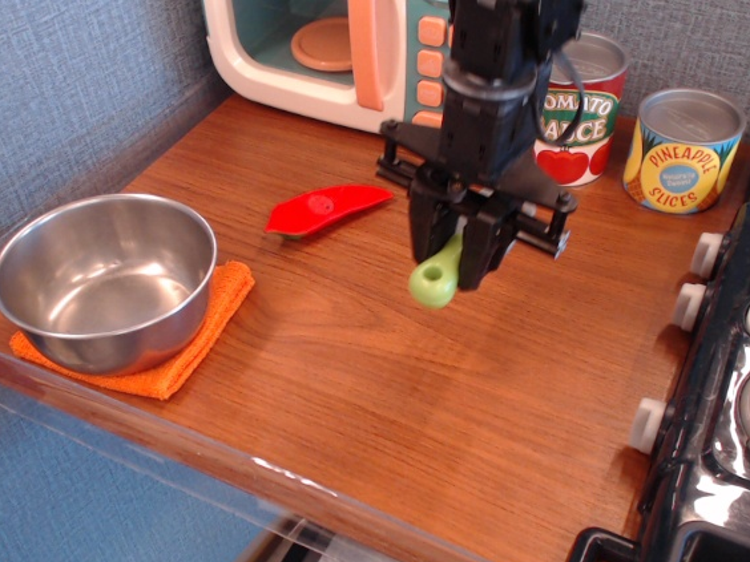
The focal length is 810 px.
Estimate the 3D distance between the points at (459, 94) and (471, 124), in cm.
1.9
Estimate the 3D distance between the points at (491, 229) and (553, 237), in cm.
2.8
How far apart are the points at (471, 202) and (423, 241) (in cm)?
3.4
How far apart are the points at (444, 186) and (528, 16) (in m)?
0.094
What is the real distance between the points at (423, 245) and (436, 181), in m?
0.034
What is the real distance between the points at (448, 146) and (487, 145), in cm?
2.0
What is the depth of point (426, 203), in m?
0.380
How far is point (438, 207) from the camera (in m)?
0.386
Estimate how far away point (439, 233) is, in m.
0.402
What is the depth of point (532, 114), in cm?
36.2
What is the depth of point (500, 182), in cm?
35.5
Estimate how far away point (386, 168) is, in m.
0.395
